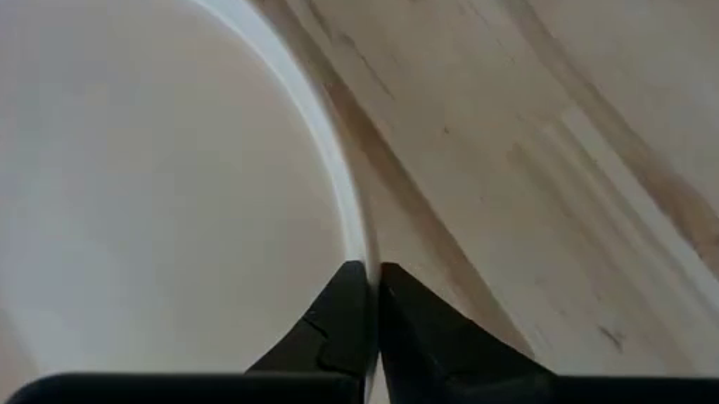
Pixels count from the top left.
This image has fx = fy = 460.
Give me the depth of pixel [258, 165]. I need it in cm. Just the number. 12.2
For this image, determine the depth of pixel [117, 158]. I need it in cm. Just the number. 13.3
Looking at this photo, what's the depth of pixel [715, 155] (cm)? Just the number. 20.2
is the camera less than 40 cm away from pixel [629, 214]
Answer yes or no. Yes
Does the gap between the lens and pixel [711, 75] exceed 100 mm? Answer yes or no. Yes
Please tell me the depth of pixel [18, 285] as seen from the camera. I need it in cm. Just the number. 14.8
